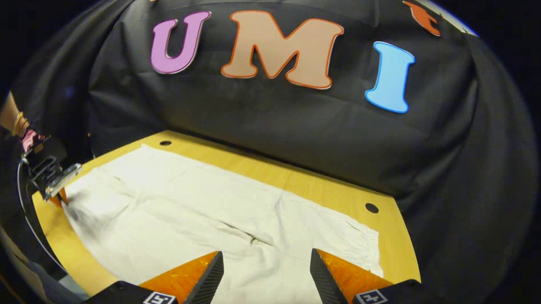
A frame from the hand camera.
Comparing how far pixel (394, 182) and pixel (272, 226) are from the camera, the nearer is pixel (272, 226).
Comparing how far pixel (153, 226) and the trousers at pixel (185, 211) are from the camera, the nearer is pixel (153, 226).
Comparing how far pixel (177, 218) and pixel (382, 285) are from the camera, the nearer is pixel (382, 285).
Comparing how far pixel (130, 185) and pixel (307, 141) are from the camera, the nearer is pixel (130, 185).
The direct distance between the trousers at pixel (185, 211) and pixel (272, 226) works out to 19.7 centimeters.
